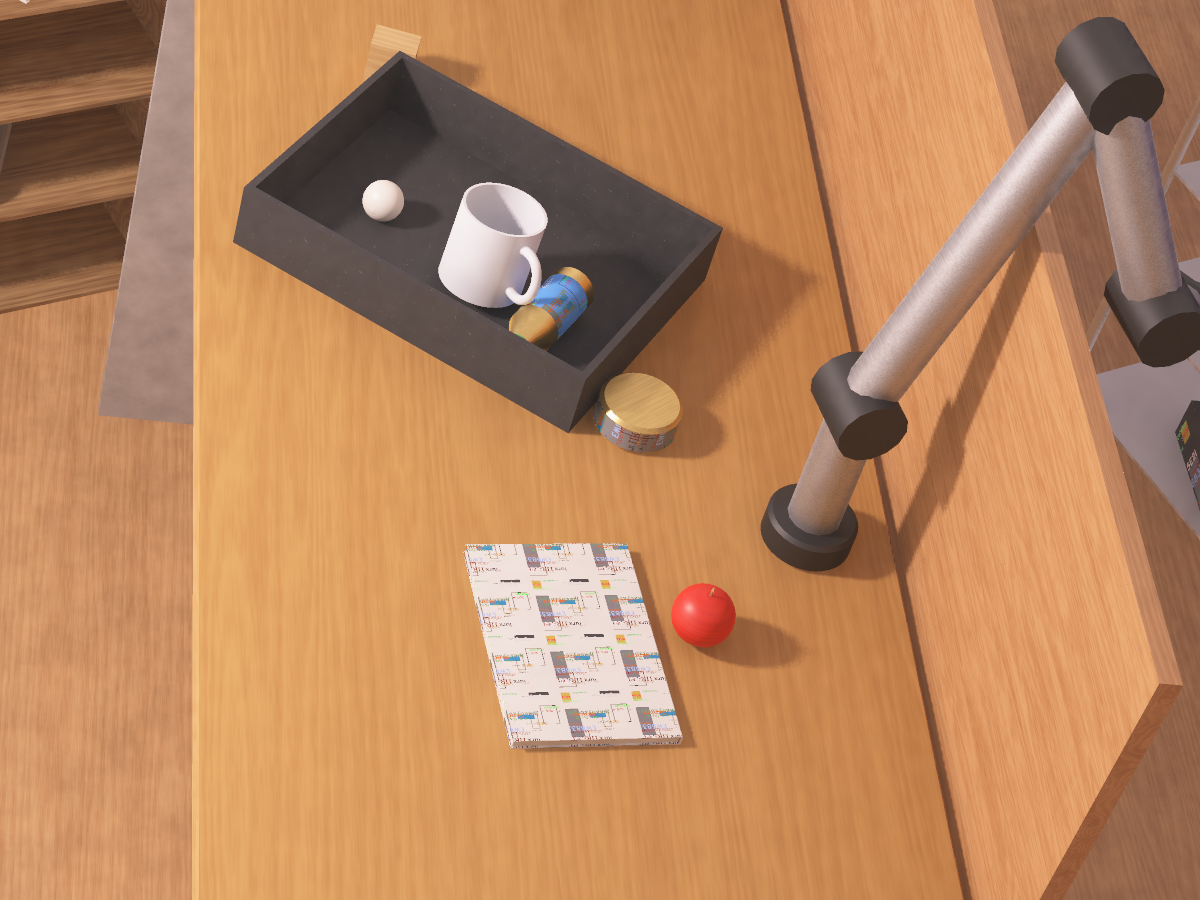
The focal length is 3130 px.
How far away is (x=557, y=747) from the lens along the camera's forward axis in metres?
2.805

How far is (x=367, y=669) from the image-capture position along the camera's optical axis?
2.817 m

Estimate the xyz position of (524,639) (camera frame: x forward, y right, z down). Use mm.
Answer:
(2871, -69, 174)

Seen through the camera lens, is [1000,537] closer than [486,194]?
Yes

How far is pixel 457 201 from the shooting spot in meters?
3.288

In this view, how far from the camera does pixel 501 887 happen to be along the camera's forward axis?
8.799ft

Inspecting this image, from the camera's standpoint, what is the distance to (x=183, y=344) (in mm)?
4112

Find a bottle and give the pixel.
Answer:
(553, 308)

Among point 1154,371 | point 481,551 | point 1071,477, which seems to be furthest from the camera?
point 1154,371

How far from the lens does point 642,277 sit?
3272mm

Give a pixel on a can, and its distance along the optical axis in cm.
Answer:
(638, 412), 308.1 cm

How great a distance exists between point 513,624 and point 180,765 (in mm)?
1055

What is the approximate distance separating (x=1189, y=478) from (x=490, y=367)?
5.929 ft

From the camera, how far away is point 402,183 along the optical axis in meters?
3.287

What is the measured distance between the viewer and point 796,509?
3.014 metres

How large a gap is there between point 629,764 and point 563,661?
0.393 feet

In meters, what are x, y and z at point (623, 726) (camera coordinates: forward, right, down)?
(2.826, 0.021, 0.250)

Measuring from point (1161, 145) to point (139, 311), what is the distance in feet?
6.288

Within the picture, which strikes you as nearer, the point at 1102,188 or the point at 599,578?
the point at 1102,188
